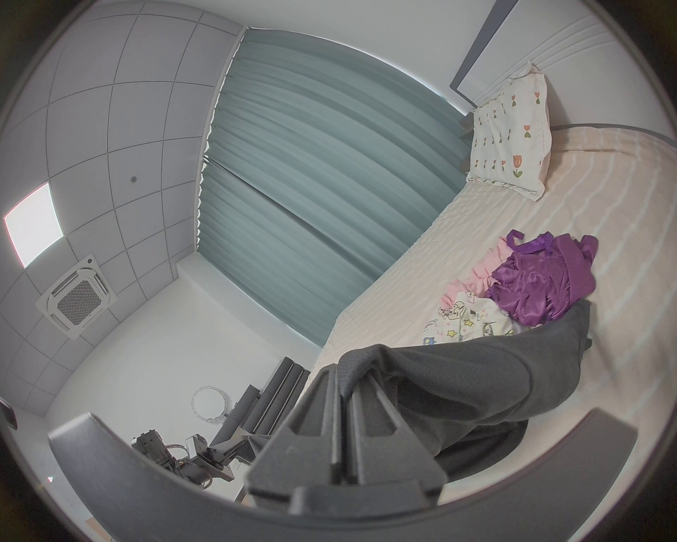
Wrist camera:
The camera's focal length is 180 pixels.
Q: I'm trying to figure out if the point at column 315, row 198 or the point at column 251, row 381 is closer to the camera. Which?
A: the point at column 315, row 198
Q: Which sits further from the lens, the point at column 361, row 173 or the point at column 210, row 363?
A: the point at column 210, row 363
Q: How far is the point at column 232, row 276 from where the picture was taken? No need to be exact.
A: 2.8 meters
Q: how far away is the point at column 311, row 355 from the camera in this shot
No need to be exact.
A: 2.8 meters
